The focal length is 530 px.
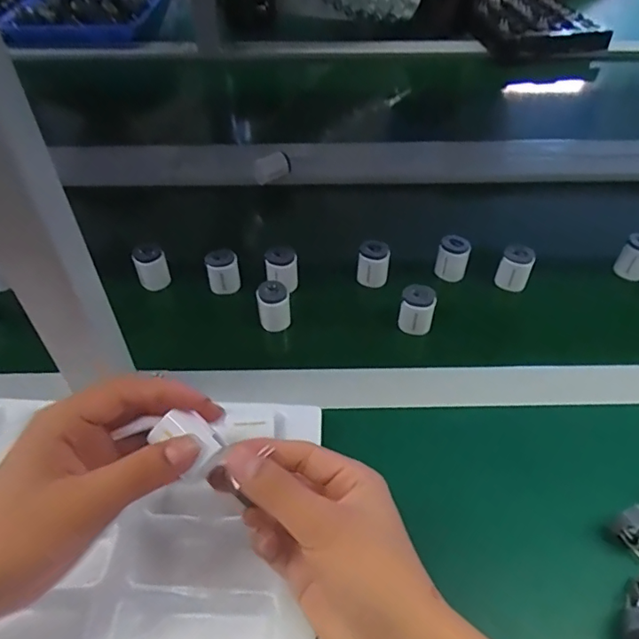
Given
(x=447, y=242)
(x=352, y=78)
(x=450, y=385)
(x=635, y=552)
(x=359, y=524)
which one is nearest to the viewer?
(x=359, y=524)

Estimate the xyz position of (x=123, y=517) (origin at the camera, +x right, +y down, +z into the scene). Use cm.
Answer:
(-12.6, 12.8, 34.3)

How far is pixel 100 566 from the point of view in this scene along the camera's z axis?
0.335m

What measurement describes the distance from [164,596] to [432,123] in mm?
1021

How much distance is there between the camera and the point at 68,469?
270mm

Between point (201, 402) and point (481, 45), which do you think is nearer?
point (201, 402)

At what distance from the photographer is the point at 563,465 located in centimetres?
40.8

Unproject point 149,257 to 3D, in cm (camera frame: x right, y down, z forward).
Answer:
(-16.5, -6.0, 51.7)

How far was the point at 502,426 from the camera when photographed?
42.9 cm

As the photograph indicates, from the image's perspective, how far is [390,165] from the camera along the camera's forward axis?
779 millimetres

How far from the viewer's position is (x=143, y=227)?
709 mm

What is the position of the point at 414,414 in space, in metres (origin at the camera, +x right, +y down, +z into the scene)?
(0.076, 0.077, 0.429)

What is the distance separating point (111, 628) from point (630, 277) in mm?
548

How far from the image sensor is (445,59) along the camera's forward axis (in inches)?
38.12

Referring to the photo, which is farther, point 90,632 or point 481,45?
point 481,45

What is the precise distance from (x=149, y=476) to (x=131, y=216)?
1.584 feet

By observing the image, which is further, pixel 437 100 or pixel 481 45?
pixel 437 100

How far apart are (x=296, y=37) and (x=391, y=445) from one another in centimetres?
88.5

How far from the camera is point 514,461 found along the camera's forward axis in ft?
1.346

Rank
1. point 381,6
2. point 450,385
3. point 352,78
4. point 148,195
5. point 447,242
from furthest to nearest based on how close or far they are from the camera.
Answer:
point 352,78, point 381,6, point 148,195, point 447,242, point 450,385

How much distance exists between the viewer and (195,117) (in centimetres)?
102.9

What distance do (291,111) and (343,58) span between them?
7.04 inches

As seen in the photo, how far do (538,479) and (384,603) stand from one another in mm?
197
